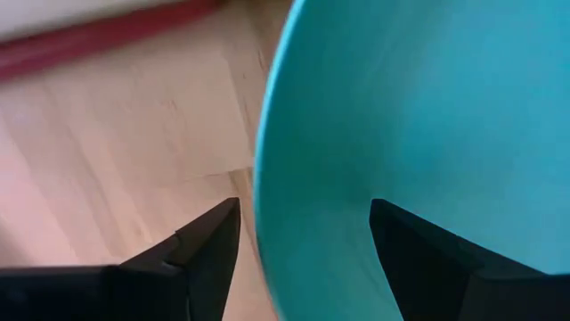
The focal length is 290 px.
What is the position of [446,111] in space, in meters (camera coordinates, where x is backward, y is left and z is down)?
(-0.108, -0.060, -0.020)

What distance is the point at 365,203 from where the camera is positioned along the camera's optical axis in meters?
0.116

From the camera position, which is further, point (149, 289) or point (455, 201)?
point (455, 201)

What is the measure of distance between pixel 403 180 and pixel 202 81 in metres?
0.086

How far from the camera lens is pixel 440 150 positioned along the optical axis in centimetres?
11.3

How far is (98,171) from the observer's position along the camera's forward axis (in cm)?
11.4

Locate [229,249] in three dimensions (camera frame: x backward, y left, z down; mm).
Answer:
(-87, 17, 26)

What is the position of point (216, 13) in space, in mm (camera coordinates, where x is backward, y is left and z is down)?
(-98, 24, -51)

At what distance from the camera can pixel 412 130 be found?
4.31 inches

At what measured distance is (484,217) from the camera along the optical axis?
0.121 m

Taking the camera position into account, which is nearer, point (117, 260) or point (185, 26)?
point (185, 26)

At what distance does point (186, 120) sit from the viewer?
0.109m

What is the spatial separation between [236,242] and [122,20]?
0.085m

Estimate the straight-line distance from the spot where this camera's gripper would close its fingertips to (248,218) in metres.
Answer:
0.030

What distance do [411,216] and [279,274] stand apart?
49 mm

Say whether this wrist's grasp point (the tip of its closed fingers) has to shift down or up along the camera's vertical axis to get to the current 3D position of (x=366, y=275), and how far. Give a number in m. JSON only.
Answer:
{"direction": "down", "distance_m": 0.028}

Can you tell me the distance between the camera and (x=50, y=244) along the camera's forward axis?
0.123 metres

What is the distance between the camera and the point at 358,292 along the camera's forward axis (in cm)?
12.0

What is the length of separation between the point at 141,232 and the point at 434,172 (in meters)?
0.124

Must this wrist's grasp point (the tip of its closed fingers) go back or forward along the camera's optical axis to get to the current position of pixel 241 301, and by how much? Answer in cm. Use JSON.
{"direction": "forward", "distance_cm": 2.6}

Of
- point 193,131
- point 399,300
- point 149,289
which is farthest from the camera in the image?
point 193,131

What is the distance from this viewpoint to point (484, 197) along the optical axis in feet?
0.391

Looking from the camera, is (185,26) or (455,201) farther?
(455,201)

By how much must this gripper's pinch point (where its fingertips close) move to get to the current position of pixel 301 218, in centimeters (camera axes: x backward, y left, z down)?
(0.4, 0.5, 0.1)

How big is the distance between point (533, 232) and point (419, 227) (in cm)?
8.4

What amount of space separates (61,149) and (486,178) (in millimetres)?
170

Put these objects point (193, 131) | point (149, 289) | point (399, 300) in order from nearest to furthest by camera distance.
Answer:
1. point (149, 289)
2. point (399, 300)
3. point (193, 131)
